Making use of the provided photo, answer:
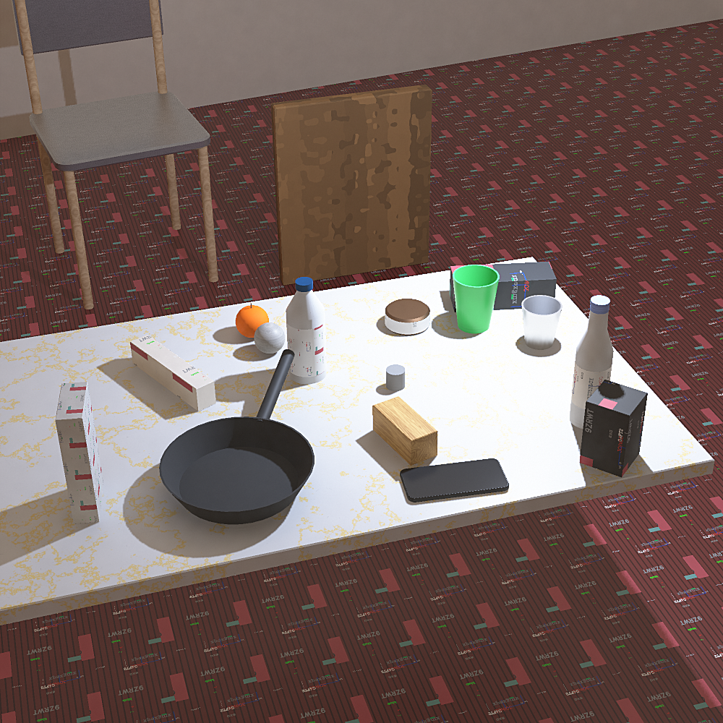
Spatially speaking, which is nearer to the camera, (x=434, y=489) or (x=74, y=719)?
(x=434, y=489)

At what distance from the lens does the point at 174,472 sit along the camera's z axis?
1.940m

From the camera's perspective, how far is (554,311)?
226.6cm

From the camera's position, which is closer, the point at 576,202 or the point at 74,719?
the point at 74,719

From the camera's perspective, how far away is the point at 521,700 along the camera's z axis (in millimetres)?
2349

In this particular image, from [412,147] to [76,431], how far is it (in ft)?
6.607

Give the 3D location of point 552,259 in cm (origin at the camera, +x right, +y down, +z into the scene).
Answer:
(58.6, -31.2, 381.1)

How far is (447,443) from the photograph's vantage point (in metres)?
2.026

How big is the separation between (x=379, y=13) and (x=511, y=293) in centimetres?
296.0

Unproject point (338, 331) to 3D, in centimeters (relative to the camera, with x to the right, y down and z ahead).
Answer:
(-4.4, -5.6, 232.2)

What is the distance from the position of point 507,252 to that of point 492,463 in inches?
77.37

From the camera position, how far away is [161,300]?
11.899 feet

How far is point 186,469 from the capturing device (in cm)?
196.9

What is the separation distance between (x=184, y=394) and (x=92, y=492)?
0.331 m

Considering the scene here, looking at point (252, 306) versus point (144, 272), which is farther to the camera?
point (144, 272)

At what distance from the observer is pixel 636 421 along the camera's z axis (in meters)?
1.924

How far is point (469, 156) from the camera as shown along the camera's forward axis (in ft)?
14.668
